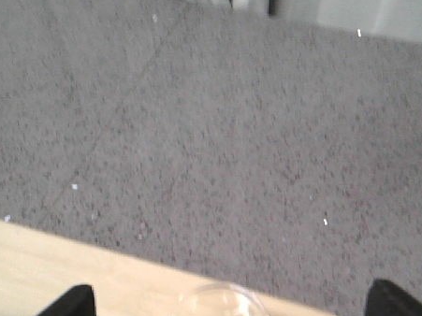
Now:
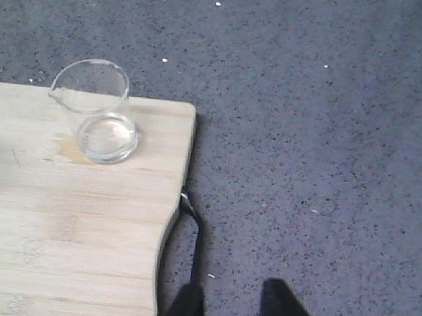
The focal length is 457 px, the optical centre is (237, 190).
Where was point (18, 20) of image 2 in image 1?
[125, 145]
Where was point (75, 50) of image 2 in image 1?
[187, 197]
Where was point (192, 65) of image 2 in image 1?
[333, 239]
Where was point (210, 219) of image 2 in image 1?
out of view
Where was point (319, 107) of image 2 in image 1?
out of view
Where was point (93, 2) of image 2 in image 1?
[214, 130]
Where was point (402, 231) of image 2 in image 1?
out of view
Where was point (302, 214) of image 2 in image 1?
out of view
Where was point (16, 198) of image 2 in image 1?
out of view
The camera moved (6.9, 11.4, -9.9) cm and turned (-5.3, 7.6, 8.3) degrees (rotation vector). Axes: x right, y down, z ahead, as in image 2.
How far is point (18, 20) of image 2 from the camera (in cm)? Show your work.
Same point in image 1: (125, 145)
Lens distortion: small
With the camera's turn undone = (125, 145) rotated by (5.3, -7.6, -8.3) degrees = (48, 121)
Disparity in y = 121 - 20 = 101 px
Pixels from centre = 121 - 190 = -69 px
Depth = (focal length * move down - pixels from centre * move ahead) / disparity = (457 * 11.4 - (-69) * (-9.9)) / 101 = (5209.8 - 683.1) / 101 = 4526.7 / 101 = 44.8 cm
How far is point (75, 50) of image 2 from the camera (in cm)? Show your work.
Same point in image 1: (187, 197)
Lens distortion: small
With the camera's turn undone = (187, 197) rotated by (5.3, -7.6, -8.3) degrees = (123, 166)
Disparity in y = 166 - 50 = 116 px
Pixels from centre = 166 - 190 = -24 px
Depth = (focal length * move down - pixels from centre * move ahead) / disparity = (457 * 11.4 - (-24) * (-9.9)) / 116 = (5209.8 - 237.6) / 116 = 4972.2 / 116 = 42.9 cm
